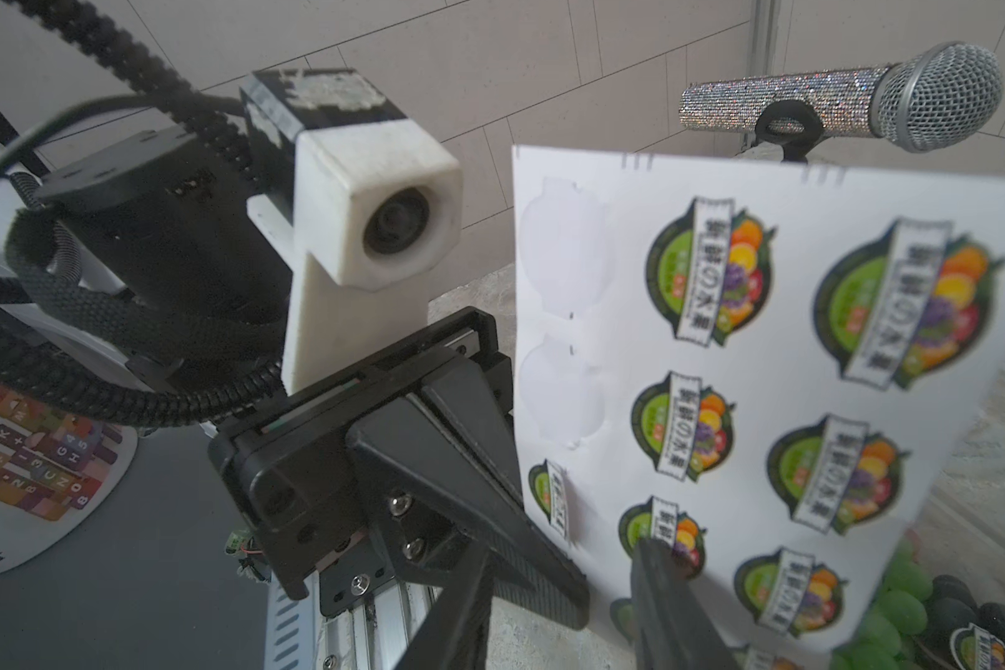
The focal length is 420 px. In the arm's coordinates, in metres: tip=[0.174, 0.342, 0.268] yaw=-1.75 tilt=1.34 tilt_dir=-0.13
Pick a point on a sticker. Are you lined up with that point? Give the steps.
Sticker: pixel (710, 255)
Where the gripper would land if lowered vertically: (575, 586)
Error right in the image ≈ 0.035 m
Error up in the image ≈ 0.013 m
Image right, in the arm's axes = (cos(yaw), sin(yaw)) = (cos(-1.75), sin(-1.75)) = (-0.178, -0.984)
Image up, in the arm's axes = (-sin(yaw), cos(yaw)) = (0.984, -0.178)
Move = error right * image right + error up * image up = 0.035 * (-0.178, -0.984) + 0.013 * (0.984, -0.178) = (0.007, -0.037) m
Goal = tip + move = (0.174, 0.342) + (0.007, -0.037) = (0.181, 0.305) m
Distance to move = sqrt(0.007^2 + (-0.037)^2) = 0.038 m
Lined up (within 0.02 m)? 0.038 >= 0.02, so no
